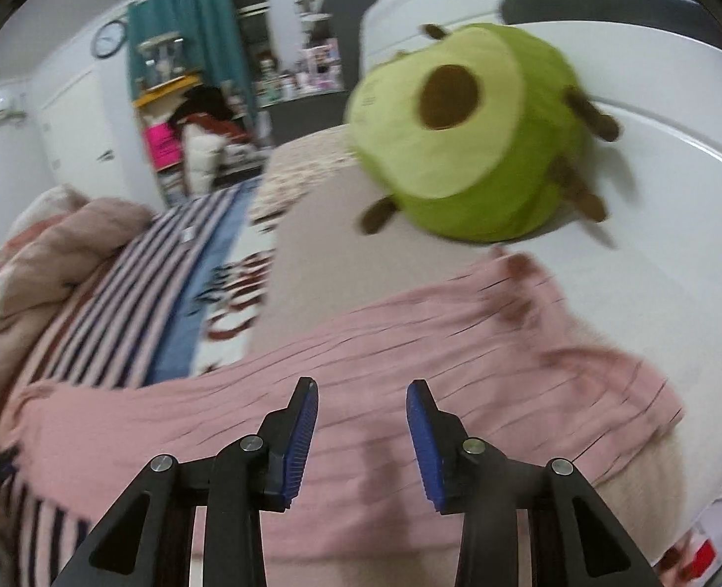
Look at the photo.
- Which is farther out, the spot at pixel (x=357, y=487) or the spot at pixel (x=350, y=138)? Answer in a sentence.
- The spot at pixel (x=350, y=138) sits farther back.
- I need to know if the spot at pixel (x=209, y=201) is closer than 0.6m to the camera. Return a boolean.
- false
- How far is the spot at pixel (x=169, y=311) from where the picture was taken? Tell me briefly.
- Somewhere near 0.468m.
- Not the pixel distance, the real one: how far is the spot at pixel (x=125, y=169) from the spot at pixel (x=357, y=487)? Tell me briefly.
- Around 3.365m, point to point.
- Is it the case that the spot at pixel (x=383, y=82) lies farther from the camera than the spot at pixel (x=125, y=169)? Return a boolean.
- false
